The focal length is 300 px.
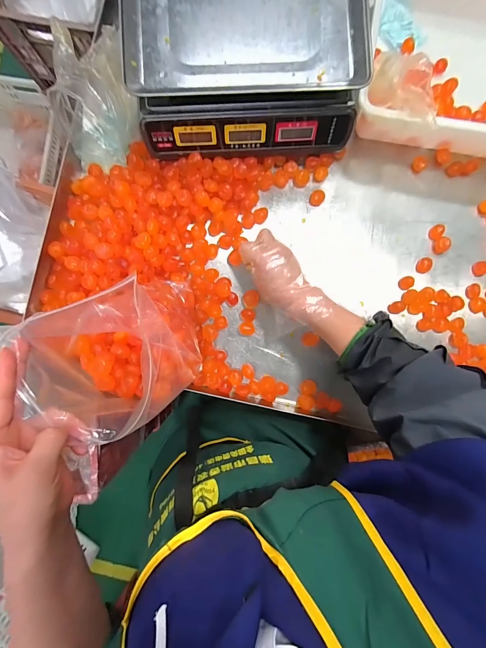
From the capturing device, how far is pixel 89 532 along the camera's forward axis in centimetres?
136.0

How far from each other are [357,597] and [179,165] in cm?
57.5

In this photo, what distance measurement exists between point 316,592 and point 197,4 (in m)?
0.664

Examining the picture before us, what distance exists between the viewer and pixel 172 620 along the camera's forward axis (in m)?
0.200

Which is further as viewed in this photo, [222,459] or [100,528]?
[100,528]

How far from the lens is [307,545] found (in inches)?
9.00

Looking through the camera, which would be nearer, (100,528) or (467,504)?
(467,504)

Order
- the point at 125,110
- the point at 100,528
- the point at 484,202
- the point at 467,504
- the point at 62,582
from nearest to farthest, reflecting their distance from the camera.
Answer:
the point at 467,504 < the point at 62,582 < the point at 125,110 < the point at 484,202 < the point at 100,528

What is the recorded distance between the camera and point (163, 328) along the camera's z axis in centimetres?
40.5

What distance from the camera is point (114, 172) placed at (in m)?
0.528

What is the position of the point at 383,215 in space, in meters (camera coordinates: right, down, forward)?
(0.256, -0.198, 0.550)

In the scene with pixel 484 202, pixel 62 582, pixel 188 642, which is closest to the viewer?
pixel 188 642

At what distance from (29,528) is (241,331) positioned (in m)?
0.366

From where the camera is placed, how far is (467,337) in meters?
0.525

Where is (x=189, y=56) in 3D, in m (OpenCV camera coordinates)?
(-0.074, -0.371, 0.419)

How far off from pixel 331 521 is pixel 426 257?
18.95 inches

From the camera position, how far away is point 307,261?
540 millimetres

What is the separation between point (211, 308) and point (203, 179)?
0.723ft

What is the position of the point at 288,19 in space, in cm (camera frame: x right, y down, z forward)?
(6.4, -42.4, 42.1)

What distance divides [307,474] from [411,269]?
15.44 inches

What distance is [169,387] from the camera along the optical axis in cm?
41.8

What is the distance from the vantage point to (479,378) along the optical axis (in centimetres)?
33.4

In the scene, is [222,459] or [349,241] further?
[349,241]
